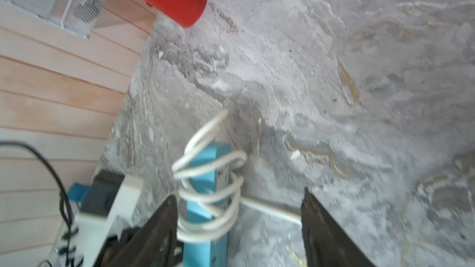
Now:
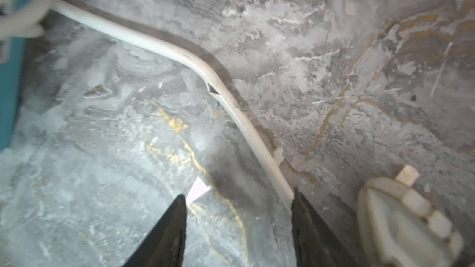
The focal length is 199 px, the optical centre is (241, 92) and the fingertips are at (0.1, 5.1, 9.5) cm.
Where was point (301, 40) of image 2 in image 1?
[362, 201]
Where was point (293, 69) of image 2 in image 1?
[364, 221]
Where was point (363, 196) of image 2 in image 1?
out of view
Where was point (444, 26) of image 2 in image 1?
[457, 181]
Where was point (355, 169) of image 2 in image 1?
out of view
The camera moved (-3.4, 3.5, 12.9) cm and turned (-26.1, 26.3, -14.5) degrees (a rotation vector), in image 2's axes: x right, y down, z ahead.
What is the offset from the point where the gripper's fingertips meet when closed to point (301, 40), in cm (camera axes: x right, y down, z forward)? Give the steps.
In image 1: (362, 201)
Lens distortion: small, but non-square pixels can throw off triangulation
Depth ≈ 10.6 cm
Right of the camera ≈ 3.2 cm
Down from the camera ≈ -2.6 cm
From the fingertips = (right, down, depth) - fingertips = (3.2, -2.6, 10.6) - (0.1, 5.1, 9.5) = (3.1, -7.7, 1.1) cm
Between the fingers? no
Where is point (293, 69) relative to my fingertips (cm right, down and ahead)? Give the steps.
In image 1: (364, 221)
Lens distortion: small
Without the rotation = (364, 221) rotated by (26.1, -26.3, 14.5) degrees = (234, 117)
Disparity in x = 234 - 293 = -59 px
Pixels from centre = 234 - 241 = -7 px
Depth = (focal length × move right - pixels from centre × move ahead) / disparity = (199 × (-3.4) - (-7) × 12.9) / (-59) = (-676.6 - (-90.3)) / (-59) = -586.3 / (-59) = 9.9 cm
Right of the camera = (x - centre x) × depth / focal length = (293 - 241) × 9.9 / 199 = 2.6 cm
Down from the camera = (y - centre y) × depth / focal length = (69 - 92) × 9.9 / 199 = -1.1 cm
From the fingertips = (right, down, depth) - fingertips = (2.6, -1.1, 9.9) - (0.1, 5.1, 9.5) = (2.5, -6.2, 0.4) cm
Between the fingers? no
